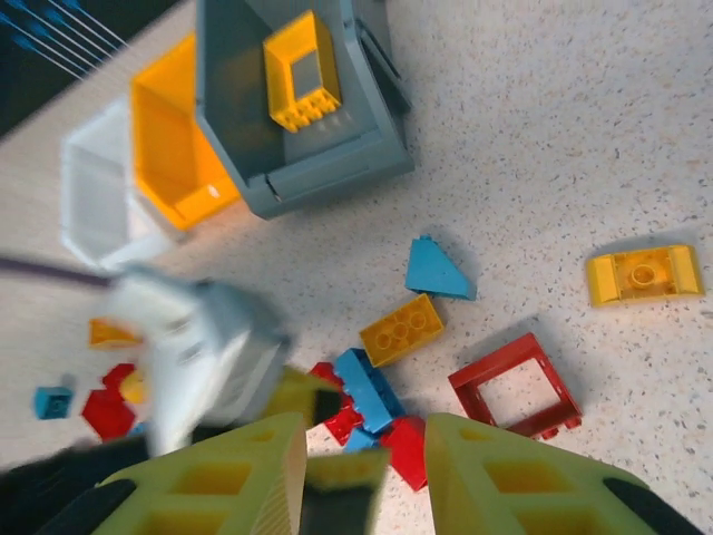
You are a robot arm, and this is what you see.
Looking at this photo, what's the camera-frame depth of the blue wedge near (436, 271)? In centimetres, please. 32.2
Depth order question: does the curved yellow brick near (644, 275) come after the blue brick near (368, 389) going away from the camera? No.
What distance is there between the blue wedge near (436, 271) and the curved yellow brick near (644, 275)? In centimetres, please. 13.2
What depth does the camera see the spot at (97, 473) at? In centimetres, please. 16.5
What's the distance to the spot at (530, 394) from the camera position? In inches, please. 12.0
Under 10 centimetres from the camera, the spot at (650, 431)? No.
